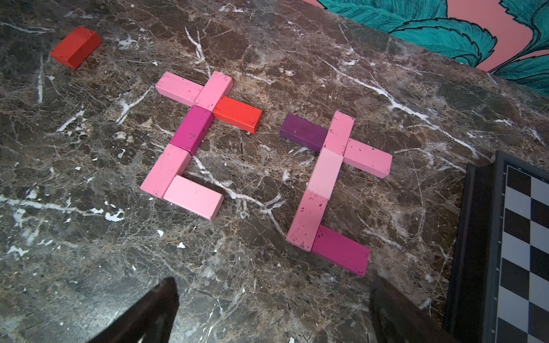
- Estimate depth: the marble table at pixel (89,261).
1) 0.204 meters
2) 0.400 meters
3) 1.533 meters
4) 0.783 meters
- 1
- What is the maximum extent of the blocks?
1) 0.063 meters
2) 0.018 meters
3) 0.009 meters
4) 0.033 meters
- 1
